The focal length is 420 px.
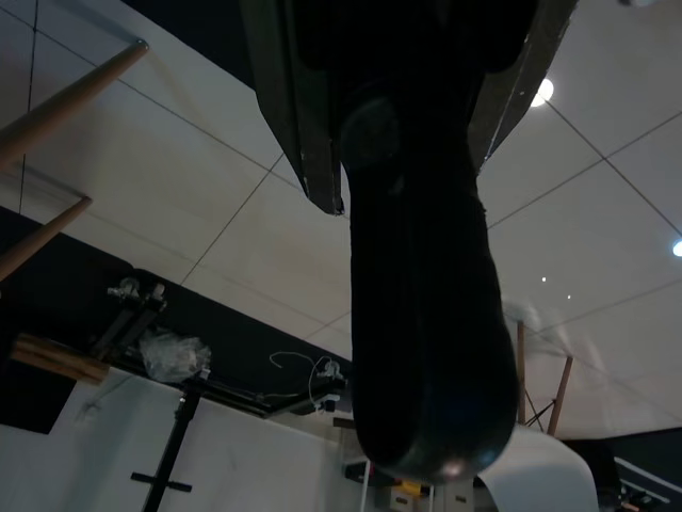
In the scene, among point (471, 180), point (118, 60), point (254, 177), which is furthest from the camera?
point (254, 177)

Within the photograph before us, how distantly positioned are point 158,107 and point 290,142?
0.994 meters

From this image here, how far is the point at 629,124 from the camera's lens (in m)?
0.837

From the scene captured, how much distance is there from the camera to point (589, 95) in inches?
31.76

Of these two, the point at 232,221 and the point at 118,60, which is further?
the point at 232,221

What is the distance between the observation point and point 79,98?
2.269ft

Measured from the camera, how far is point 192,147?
3.292 feet

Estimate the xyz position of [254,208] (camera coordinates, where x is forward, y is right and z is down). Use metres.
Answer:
(1.139, -0.239, -0.143)

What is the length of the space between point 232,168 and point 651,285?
1.177 metres

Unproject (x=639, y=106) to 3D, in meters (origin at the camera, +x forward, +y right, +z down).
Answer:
(0.810, 0.567, -0.297)

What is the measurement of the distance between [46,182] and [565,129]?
1.303m

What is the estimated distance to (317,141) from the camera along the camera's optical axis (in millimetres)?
71

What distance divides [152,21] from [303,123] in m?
0.905

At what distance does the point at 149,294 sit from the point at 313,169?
152.0 centimetres

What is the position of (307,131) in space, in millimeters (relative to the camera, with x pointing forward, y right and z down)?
(70, -6, -21)

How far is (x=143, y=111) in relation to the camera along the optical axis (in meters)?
0.939

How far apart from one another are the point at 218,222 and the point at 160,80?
422mm

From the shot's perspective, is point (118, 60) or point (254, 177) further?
point (254, 177)

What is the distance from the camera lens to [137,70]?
0.867 meters

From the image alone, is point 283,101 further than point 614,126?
No

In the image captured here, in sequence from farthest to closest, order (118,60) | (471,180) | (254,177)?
(254,177) > (118,60) > (471,180)

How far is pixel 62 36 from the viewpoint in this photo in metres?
0.840

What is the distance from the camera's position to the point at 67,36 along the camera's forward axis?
83.8 cm
